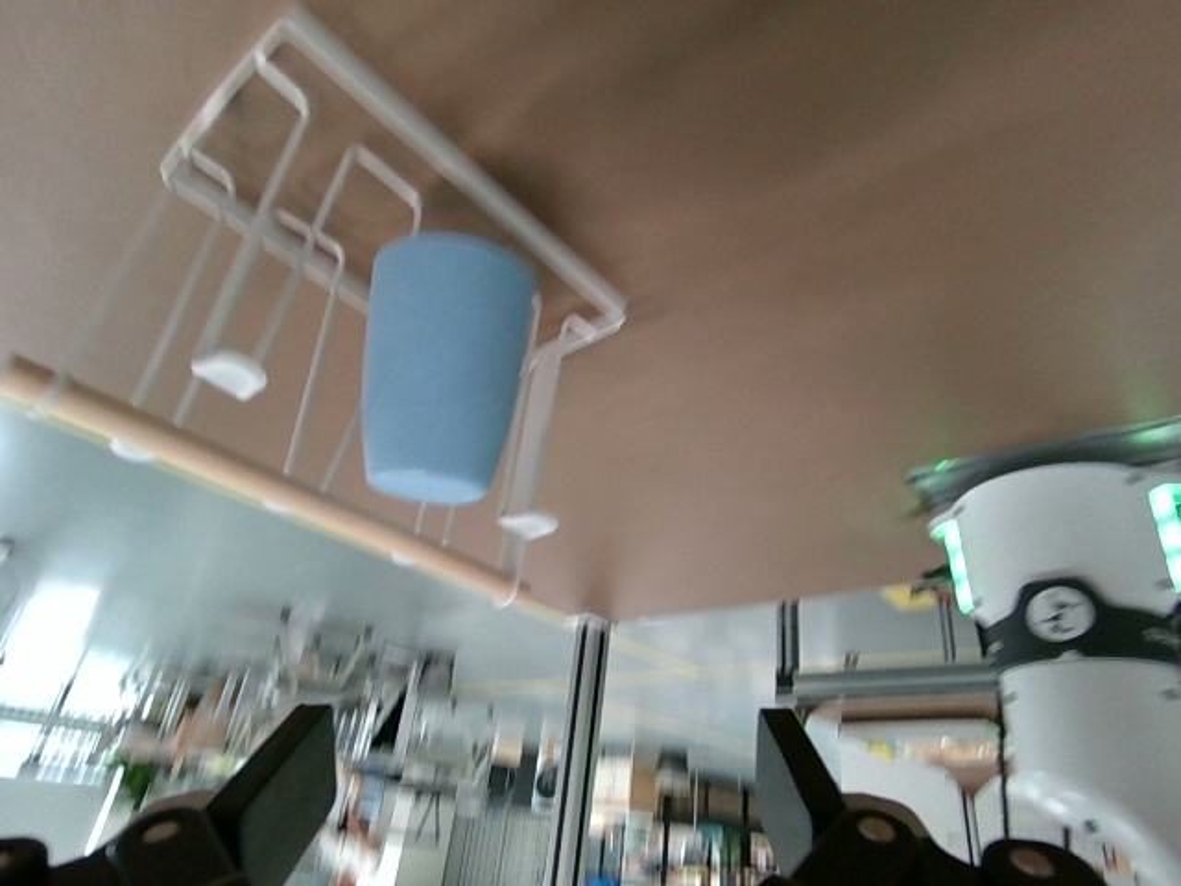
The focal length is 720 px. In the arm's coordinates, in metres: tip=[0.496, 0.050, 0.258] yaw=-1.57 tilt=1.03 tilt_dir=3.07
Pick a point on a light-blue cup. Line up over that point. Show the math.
Light-blue cup: pixel (443, 370)
Going straight down, the gripper lands at: (642, 14)
Error right in the image ≈ -0.074 m
Error up in the image ≈ -0.091 m
Image right, in the arm's axes = (cos(yaw), sin(yaw)) = (cos(-1.57), sin(-1.57)) = (0.001, -1.000)
Image up, in the arm's axes = (-sin(yaw), cos(yaw)) = (1.000, 0.001)
Move = error right × image right + error up × image up = -0.074 × (0.001, -1.000) + (-0.091) × (1.000, 0.001) = (-0.091, 0.074) m
Target = tip + move = (0.496, 0.050) + (-0.091, 0.074) = (0.405, 0.124) m
Length of the move = √((-0.091)² + 0.074²) = 0.117 m
Lined up already (within 0.02 m)? 0.117 ≥ 0.02, so no
